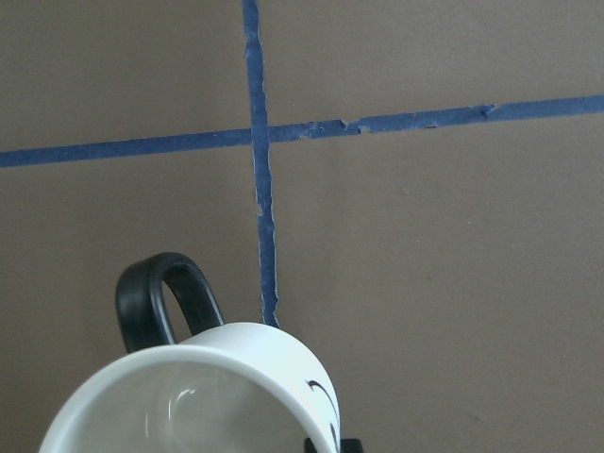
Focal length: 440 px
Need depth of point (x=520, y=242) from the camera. Depth: 24.1 centimeters.
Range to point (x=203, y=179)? 25.9 centimeters or so.
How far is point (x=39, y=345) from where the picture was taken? Point (x=39, y=345) sits about 26.0 centimeters away.
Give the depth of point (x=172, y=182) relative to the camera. Looks like 26.0 centimeters.
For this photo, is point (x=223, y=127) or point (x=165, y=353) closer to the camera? It's point (x=165, y=353).
